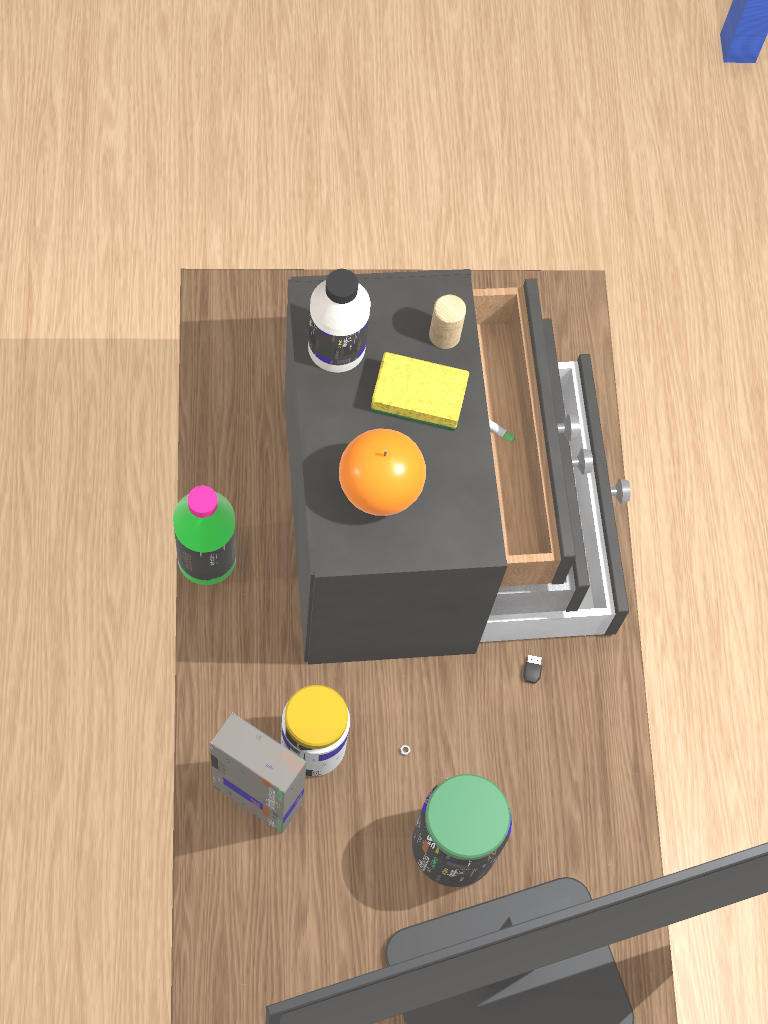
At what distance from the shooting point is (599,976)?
5.690ft

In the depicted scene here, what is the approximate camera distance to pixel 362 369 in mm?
1700

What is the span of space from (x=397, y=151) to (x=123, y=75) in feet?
1.59

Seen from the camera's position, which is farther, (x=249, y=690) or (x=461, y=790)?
(x=249, y=690)

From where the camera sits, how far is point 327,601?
1675 millimetres

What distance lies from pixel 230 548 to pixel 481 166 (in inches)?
51.04

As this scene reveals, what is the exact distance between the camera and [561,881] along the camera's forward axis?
1769mm

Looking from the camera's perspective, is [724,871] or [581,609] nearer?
[724,871]

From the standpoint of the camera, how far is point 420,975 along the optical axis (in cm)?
135.7

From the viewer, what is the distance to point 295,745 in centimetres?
171.7

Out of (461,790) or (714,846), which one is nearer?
(461,790)

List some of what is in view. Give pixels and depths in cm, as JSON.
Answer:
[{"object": "jar", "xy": [316, 728], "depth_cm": 170.6}]

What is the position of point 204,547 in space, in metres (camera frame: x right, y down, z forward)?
(-0.184, 0.036, 1.779)

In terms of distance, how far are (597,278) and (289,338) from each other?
467 millimetres

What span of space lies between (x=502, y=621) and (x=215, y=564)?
308 mm

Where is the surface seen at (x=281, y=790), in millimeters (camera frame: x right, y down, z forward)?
(-96, 261, 1622)

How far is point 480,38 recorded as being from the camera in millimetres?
3017

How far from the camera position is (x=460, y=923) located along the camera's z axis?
5.728ft
